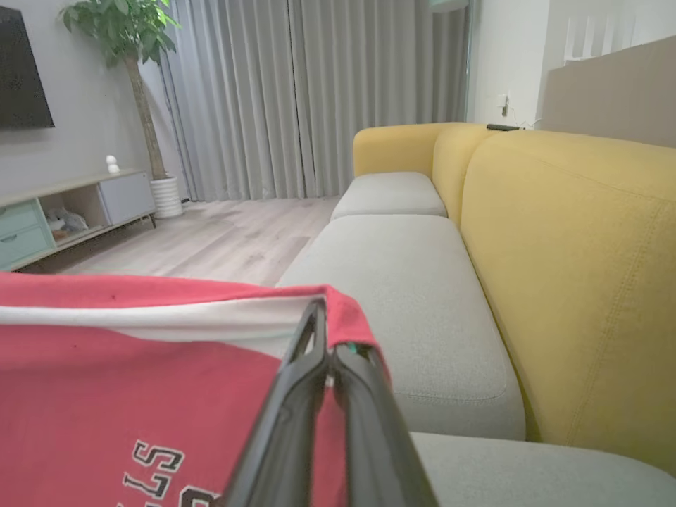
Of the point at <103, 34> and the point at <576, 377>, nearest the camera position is the point at <576, 377>.
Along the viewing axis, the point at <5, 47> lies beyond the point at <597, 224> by 153 centimeters.
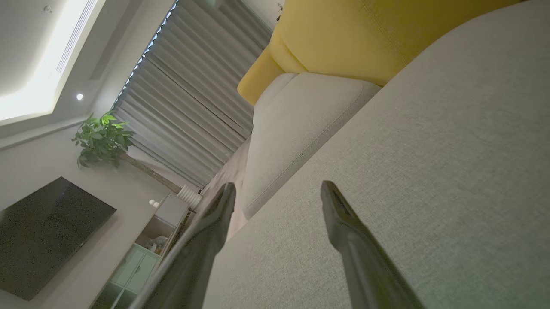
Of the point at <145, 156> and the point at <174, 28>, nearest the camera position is the point at <174, 28>.
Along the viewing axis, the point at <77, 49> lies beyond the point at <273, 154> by 158 centimeters.
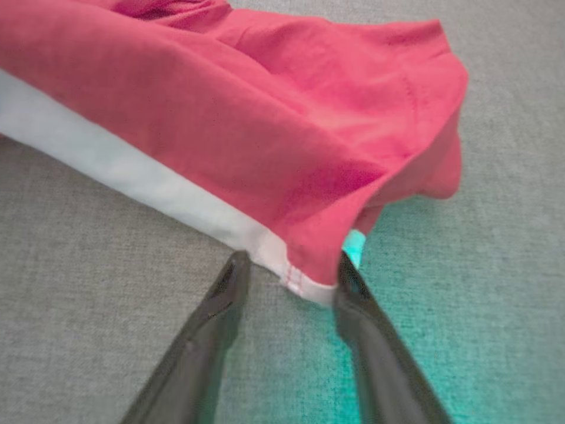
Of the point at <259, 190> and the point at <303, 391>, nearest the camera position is the point at <303, 391>.
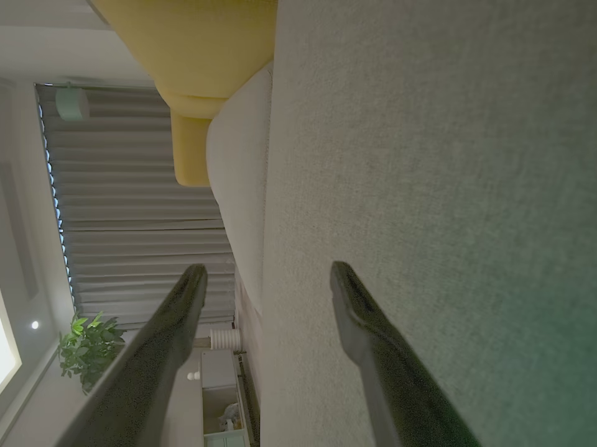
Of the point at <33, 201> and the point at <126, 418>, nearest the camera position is the point at <126, 418>.
